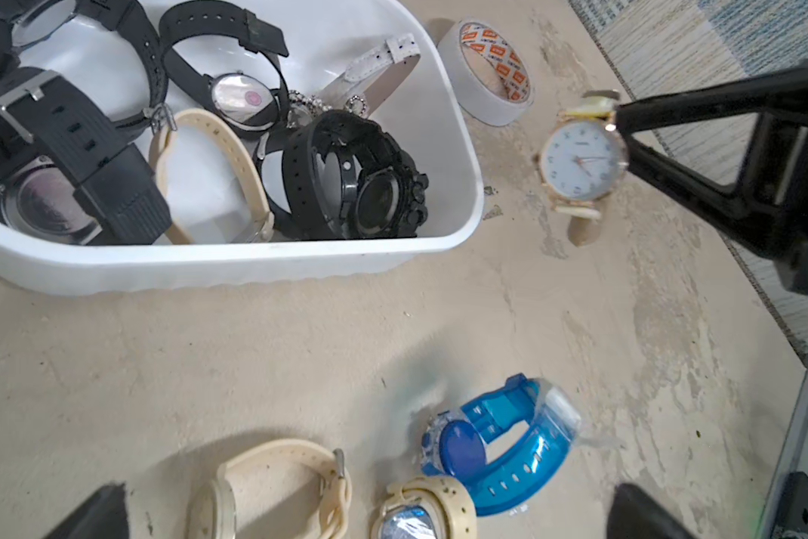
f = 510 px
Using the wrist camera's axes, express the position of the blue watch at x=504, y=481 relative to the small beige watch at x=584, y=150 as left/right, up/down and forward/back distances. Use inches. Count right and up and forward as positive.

-1.2, -5.0, +0.3

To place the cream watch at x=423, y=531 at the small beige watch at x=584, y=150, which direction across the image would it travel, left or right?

right

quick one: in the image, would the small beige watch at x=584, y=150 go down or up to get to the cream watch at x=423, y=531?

down

